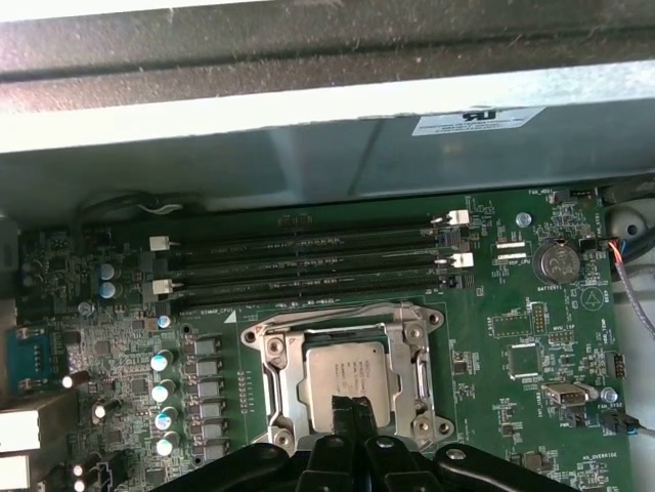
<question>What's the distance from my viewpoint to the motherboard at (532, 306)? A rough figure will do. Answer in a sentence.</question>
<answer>The distance between the lens and the motherboard at (532, 306) is 0.21 m.</answer>
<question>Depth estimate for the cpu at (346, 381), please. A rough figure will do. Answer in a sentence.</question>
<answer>The camera's distance to the cpu at (346, 381) comes out to 0.20 m.</answer>
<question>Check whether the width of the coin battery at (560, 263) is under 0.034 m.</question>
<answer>yes</answer>
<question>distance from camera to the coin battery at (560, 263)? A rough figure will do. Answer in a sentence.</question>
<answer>The coin battery at (560, 263) has a depth from the camera of 0.20 m.</answer>
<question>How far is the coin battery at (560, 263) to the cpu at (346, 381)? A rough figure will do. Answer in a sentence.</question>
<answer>The real-world distance between the coin battery at (560, 263) and the cpu at (346, 381) is approximately 0.12 m.</answer>
